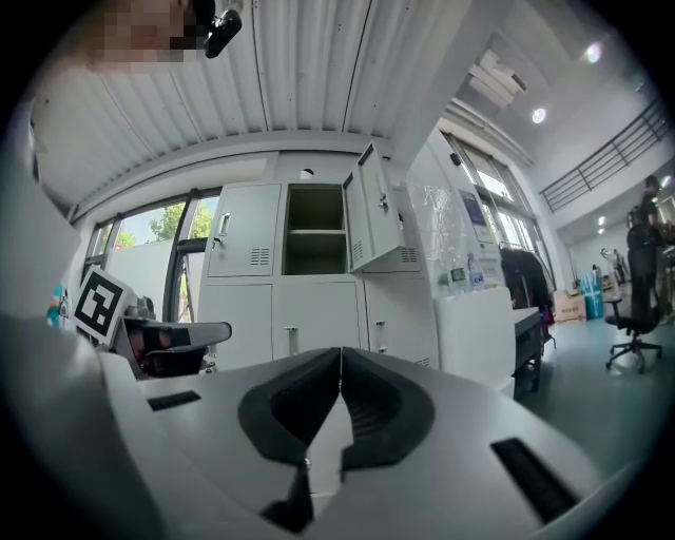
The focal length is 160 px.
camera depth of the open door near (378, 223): 45 cm
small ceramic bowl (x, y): not visible
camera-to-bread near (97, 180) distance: can't see any bread
